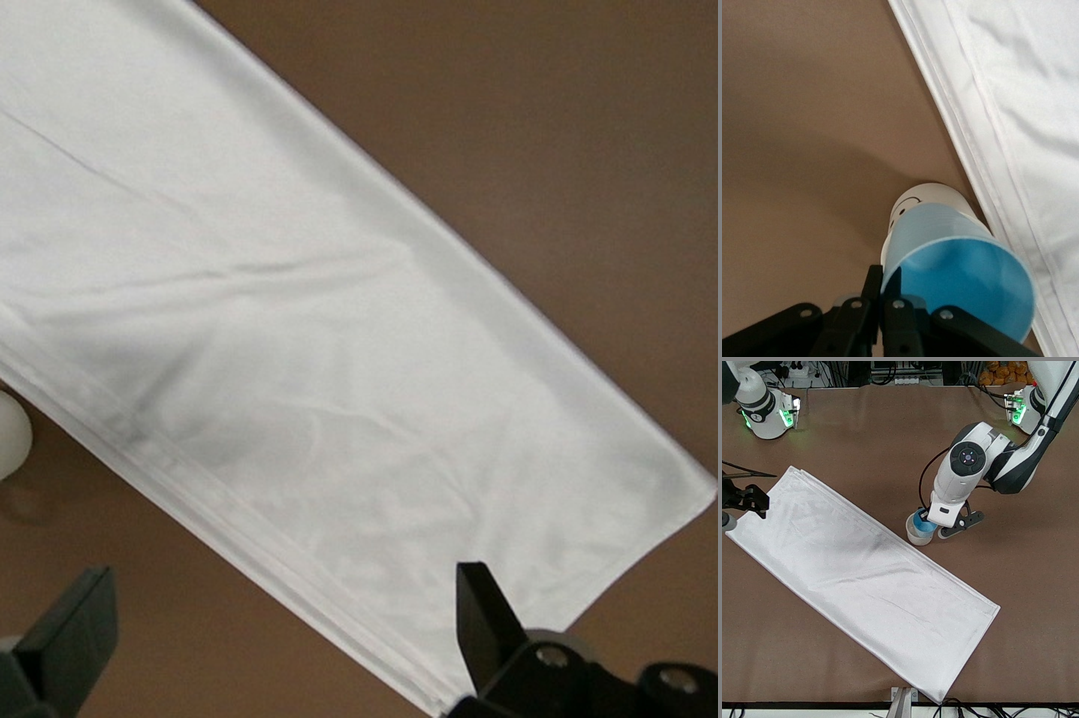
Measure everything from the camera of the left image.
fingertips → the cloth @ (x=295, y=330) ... 31.2 cm.
